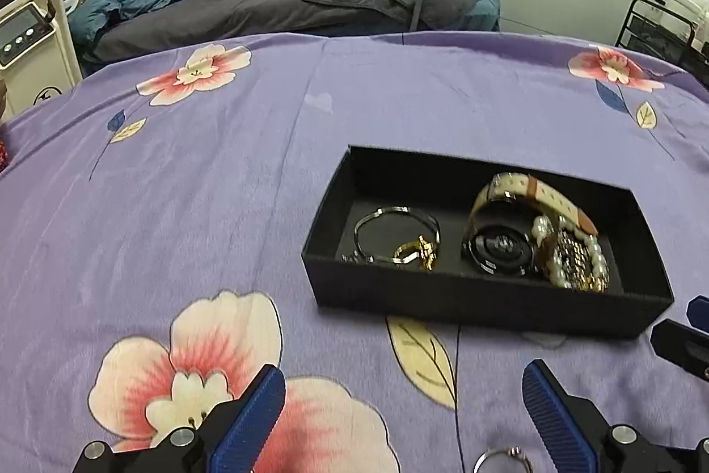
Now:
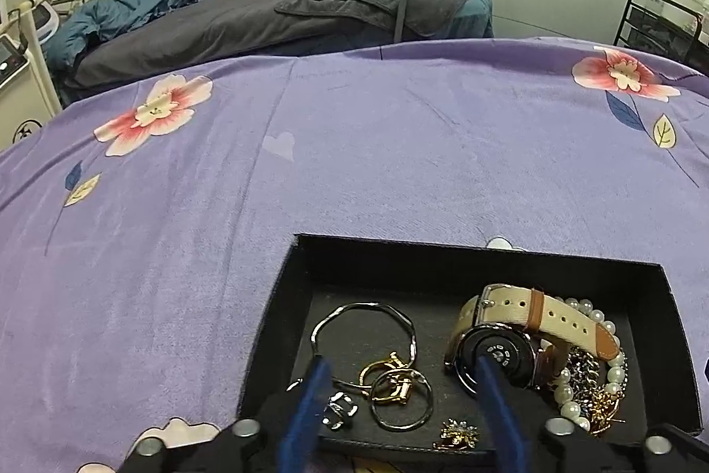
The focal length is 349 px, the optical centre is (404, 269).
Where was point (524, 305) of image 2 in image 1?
[523, 184]
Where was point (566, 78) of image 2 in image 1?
[563, 69]
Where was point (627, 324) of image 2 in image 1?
[608, 243]
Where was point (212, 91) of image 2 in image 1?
[251, 60]
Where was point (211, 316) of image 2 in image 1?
[265, 215]
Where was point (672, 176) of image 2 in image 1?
[650, 149]
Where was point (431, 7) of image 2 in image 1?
[445, 4]
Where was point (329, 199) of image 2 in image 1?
[364, 140]
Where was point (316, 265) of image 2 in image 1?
[361, 176]
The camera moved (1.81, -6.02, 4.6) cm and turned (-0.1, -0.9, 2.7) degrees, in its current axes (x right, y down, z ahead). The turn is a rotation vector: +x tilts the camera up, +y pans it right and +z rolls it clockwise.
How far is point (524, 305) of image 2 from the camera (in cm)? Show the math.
In image 1: (523, 184)
Lens distortion: too large to triangulate
Depth by eye ≈ 12.1 cm
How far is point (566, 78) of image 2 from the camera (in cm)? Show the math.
In image 1: (563, 69)
Lens distortion: too large to triangulate
Depth by eye ≈ 36.0 cm
